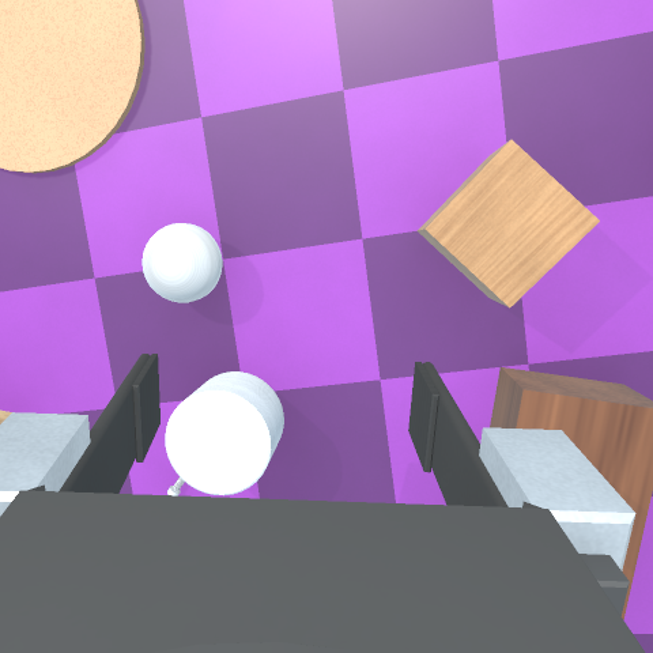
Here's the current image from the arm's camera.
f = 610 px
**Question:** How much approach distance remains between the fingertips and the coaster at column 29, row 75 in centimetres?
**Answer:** 11.2cm

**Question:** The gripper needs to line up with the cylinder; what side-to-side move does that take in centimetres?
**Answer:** Left by 2.1cm

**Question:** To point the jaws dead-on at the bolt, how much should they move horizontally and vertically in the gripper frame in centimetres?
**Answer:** Left by 4.4cm; down by 7.7cm

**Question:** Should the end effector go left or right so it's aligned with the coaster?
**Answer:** Left

